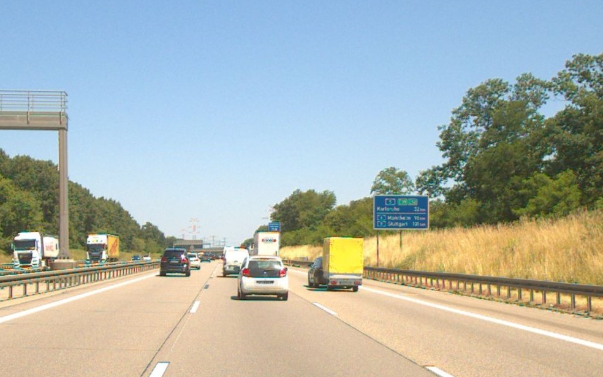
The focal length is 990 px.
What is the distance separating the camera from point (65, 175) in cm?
4723

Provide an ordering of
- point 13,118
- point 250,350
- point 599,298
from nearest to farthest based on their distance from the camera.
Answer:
1. point 250,350
2. point 599,298
3. point 13,118

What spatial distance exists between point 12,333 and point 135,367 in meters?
5.52

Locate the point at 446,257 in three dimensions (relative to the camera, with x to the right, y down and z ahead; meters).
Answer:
(8.00, 3.66, 55.06)

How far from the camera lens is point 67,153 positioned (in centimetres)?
4746

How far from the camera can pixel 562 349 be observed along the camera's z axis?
1627cm

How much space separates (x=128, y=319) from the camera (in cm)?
2138

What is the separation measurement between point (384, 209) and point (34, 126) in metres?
35.2

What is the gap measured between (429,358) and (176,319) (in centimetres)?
877

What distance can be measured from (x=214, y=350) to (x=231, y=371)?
259cm

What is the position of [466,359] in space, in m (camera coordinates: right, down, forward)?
(2.39, 2.36, 14.33)

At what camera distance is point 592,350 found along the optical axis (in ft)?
53.5

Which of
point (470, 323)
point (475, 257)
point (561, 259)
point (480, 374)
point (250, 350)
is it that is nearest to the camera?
point (480, 374)

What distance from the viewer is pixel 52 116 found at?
47.3 m

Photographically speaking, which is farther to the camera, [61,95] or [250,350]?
[61,95]

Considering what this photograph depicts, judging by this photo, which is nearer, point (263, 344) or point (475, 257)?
point (263, 344)

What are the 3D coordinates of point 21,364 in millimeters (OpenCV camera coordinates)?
(-3648, 2178, 12634)

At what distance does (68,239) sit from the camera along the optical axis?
1854 inches

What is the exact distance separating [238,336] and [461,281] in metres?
31.5

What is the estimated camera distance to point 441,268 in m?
55.0

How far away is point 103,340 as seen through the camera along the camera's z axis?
16125 millimetres

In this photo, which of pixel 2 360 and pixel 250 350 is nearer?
pixel 2 360

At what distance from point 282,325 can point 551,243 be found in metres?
24.3
